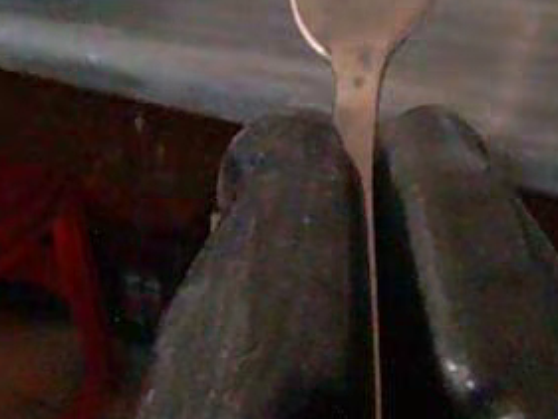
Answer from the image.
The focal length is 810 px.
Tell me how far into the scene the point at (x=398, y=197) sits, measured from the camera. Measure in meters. 0.080 m.
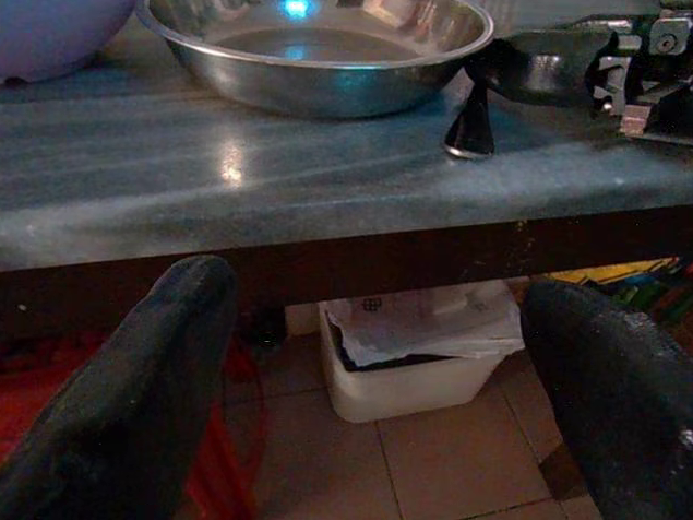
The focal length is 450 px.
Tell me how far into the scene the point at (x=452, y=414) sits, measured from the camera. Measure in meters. 0.874 m.
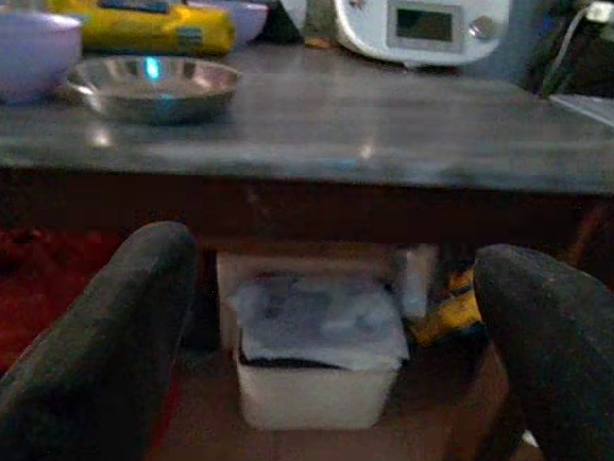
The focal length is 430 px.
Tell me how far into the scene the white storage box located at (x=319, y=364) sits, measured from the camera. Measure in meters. 0.784 m.
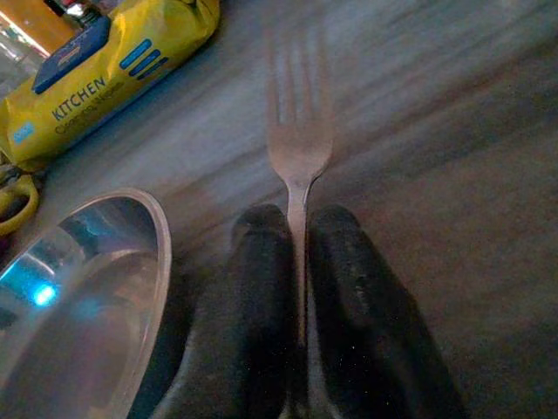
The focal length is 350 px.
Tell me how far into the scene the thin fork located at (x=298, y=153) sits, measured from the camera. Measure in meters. 0.138 m.
